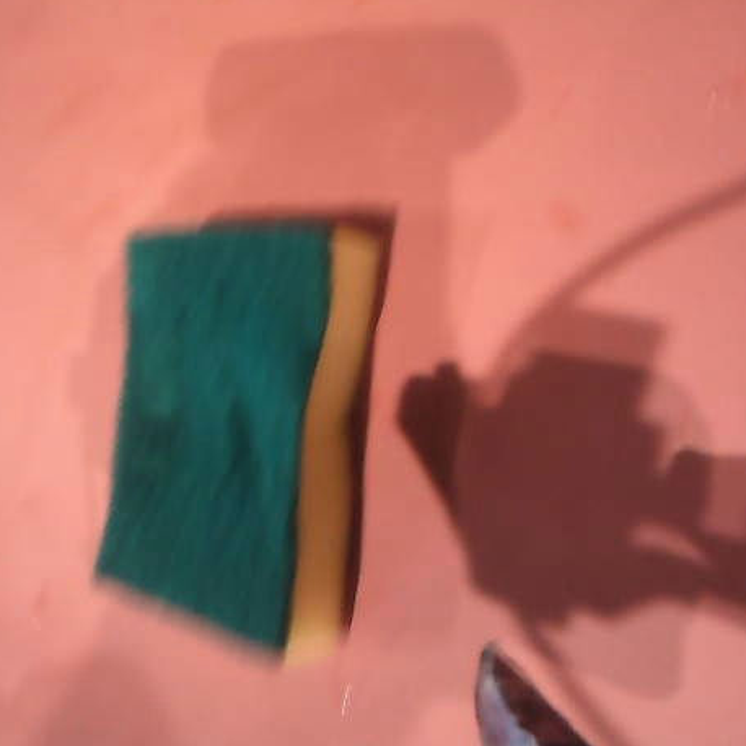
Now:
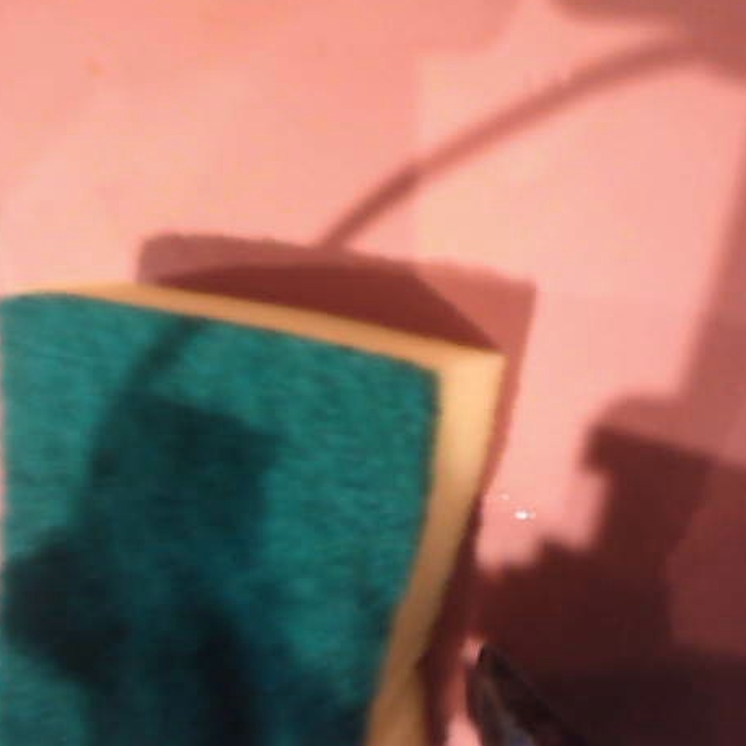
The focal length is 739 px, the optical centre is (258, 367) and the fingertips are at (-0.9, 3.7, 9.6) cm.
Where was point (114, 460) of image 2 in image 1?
[185, 313]
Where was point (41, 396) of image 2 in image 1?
[150, 284]
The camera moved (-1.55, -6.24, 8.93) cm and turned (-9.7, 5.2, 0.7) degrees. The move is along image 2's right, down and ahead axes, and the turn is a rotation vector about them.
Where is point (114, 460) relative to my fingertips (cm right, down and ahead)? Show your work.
In image 1: (185, 313)
Lens distortion: small
Corrected for the turn = (185, 313) rotated by (9.7, -5.2, -0.7) degrees = (112, 184)
Disparity in y = 184 - 460 = -276 px
Pixels from centre = 184 - 367 = -183 px
Depth = (focal length * move down - pixels from centre * move ahead) / disparity = (739 * (-6.24) - (-183) * 8.93) / (-276) = (-4611.36 - (-1634.19)) / (-276) = -2977.17 / (-276) = 10.8 cm
Right of the camera = (x - centre x) * depth / focal length = (114 - 258) * 10.8 / 739 = -2.1 cm
Down from the camera = (y - centre y) * depth / focal length = (460 - 367) * 10.8 / 739 = 1.4 cm
Offset = (right, down, depth) - fingertips = (-2.1, 1.4, 10.8) - (-0.9, 3.7, 9.6) = (-1.2, -2.3, 1.2) cm
If I closed now, would that point be between the fingertips? no
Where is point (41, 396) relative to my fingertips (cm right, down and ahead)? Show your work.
In image 1: (150, 284)
Lens distortion: small
Corrected for the turn = (150, 284) rotated by (9.7, -5.2, -0.7) degrees = (73, 153)
Disparity in y = 153 - 396 = -243 px
Pixels from centre = 153 - 367 = -214 px
Depth = (focal length * move down - pixels from centre * move ahead) / disparity = (739 * (-6.24) - (-214) * 8.93) / (-243) = (-4611.36 - (-1911.02)) / (-243) = -2700.34 / (-243) = 11.1 cm
Right of the camera = (x - centre x) * depth / focal length = (41 - 258) * 11.1 / 739 = -3.3 cm
Down from the camera = (y - centre y) * depth / focal length = (396 - 367) * 11.1 / 739 = 0.4 cm
Offset = (right, down, depth) - fingertips = (-3.3, 0.4, 11.1) - (-0.9, 3.7, 9.6) = (-2.4, -3.3, 1.5) cm
If I closed now, would that point be between the fingertips? no
